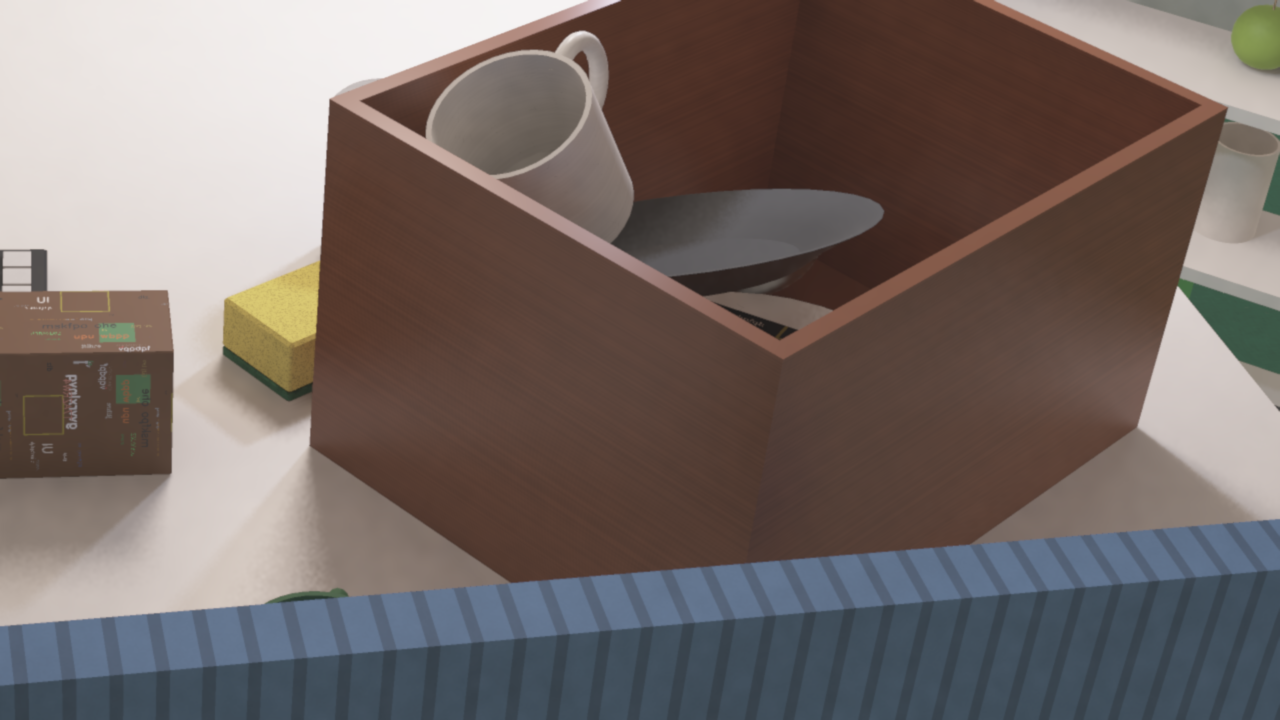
Query: Find out if point (796,325) is farther than 1.1m from the camera
Result: yes
Query: Say the depth of the mug at (532,122). I need it in metres.
Result: ~1.3m
Query: Give the range difference of point (697,191) relative to point (318,579). I need it in metres.
Result: ~0.3m
Query: Camera distance of point (1221,255) in metres?
Result: ~2.5m
Query: Find the real distance, not the image one, between the mug at (532,122) and point (796,325). I need it in metres.
Result: ~0.3m
Query: How far is point (874,283) from me, looking through this camera in metres?
Result: ~1.6m
Query: Distance of point (90,411) from the lens in metres?
Result: ~1.3m
